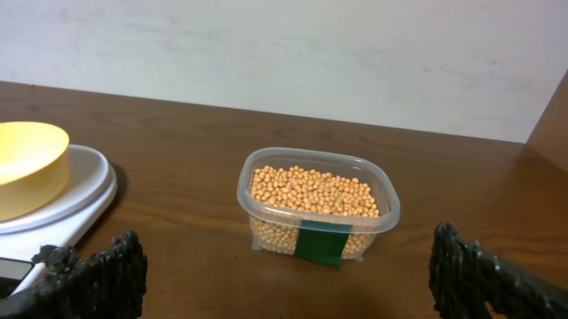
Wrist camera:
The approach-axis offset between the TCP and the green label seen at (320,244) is 6 in.
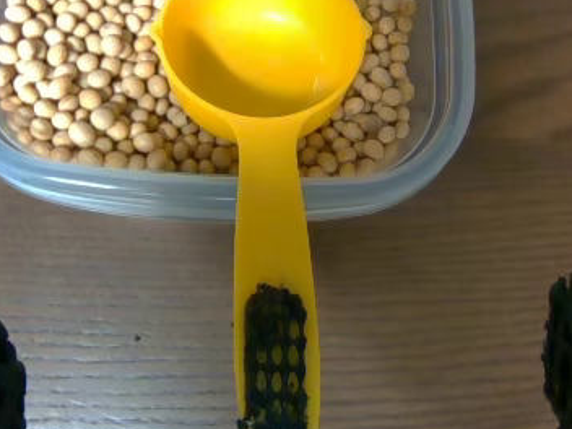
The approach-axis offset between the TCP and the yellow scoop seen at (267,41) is 5 in.
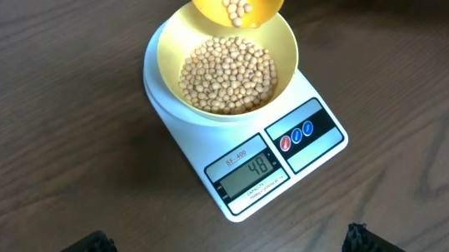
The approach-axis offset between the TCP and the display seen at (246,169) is 6 in.
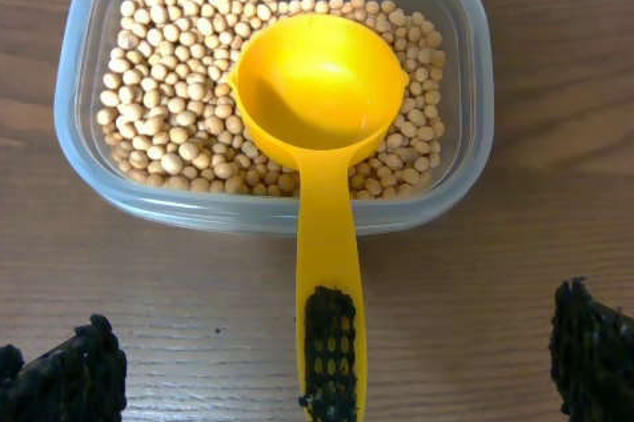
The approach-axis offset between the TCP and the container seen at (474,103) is 4 in.
